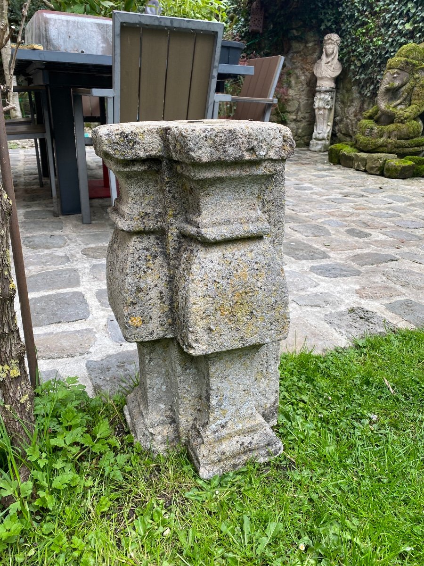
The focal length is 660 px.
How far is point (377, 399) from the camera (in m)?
1.91
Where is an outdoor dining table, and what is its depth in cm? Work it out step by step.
Pixel: (62, 107)
Opposite edges: (62, 212), (99, 56)
Size in pixels = sqrt((99 - 62)**2 + (212 - 56)**2) = 160 px
True size ~ 73.2 cm
Depth = focal length * true size / size in pixels = 660 * 73.2 / 160 = 301.9 cm
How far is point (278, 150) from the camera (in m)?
1.55
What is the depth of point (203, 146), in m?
1.50
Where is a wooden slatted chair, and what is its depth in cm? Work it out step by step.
Pixel: (155, 76)
Opposite edges: (82, 220), (199, 21)
Size in pixels = sqrt((199 - 82)**2 + (220 - 21)**2) = 231 px
True size ~ 91.6 cm
Depth = focal length * true size / size in pixels = 660 * 91.6 / 231 = 261.7 cm
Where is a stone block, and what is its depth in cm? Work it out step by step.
Pixel: (201, 281)
Opposite edges: (190, 122), (213, 473)
Size in pixels = sqrt((213 - 190)**2 + (473 - 122)**2) = 352 px
True size ~ 85.6 cm
Depth = focal length * true size / size in pixels = 660 * 85.6 / 352 = 160.5 cm
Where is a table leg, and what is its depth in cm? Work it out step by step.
Pixel: (65, 149)
Opposite edges: (59, 87), (71, 213)
Size in pixels = sqrt((71 - 59)**2 + (213 - 87)**2) = 127 px
True size ~ 60.2 cm
Depth = focal length * true size / size in pixels = 660 * 60.2 / 127 = 312.9 cm
